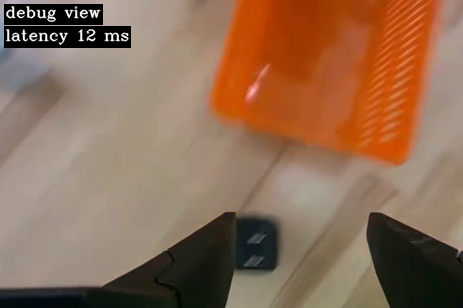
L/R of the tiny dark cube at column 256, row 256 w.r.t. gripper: left
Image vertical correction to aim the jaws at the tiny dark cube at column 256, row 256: down
